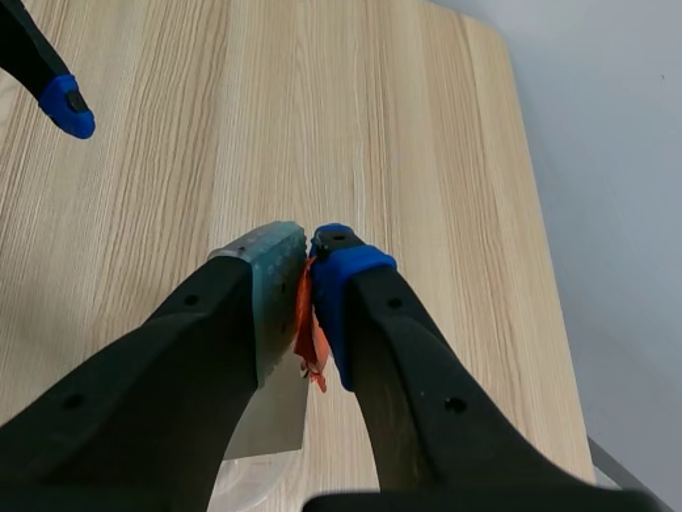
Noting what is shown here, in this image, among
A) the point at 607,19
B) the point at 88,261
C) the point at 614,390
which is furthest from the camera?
the point at 614,390

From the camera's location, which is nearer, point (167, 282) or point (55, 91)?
point (55, 91)

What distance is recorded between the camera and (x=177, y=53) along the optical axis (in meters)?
0.496

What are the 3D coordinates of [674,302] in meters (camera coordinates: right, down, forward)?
(0.586, 0.082, 0.879)

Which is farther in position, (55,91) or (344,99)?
(344,99)

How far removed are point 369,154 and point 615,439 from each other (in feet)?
3.669

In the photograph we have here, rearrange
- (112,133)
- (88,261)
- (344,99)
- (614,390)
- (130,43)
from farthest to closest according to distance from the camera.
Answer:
(614,390) → (344,99) → (130,43) → (112,133) → (88,261)

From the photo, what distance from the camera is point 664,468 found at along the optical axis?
123.6 cm

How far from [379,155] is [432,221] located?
0.090 meters

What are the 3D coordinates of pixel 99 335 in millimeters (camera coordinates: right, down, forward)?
(-178, 58, 385)

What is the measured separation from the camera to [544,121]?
2.541 ft

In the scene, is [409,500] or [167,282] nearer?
[409,500]

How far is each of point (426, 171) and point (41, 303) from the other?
387mm

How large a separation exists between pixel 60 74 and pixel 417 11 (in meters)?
0.532

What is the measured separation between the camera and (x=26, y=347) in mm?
366

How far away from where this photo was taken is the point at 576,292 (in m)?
0.989

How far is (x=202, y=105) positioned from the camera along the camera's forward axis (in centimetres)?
48.5

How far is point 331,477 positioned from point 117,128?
0.343m

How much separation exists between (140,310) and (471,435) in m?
0.381

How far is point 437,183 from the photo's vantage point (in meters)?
0.567

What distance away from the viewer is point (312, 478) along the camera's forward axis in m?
0.410

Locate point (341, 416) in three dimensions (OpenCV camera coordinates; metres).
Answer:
(0.001, 0.134, 0.435)

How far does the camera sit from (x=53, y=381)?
14.35 inches
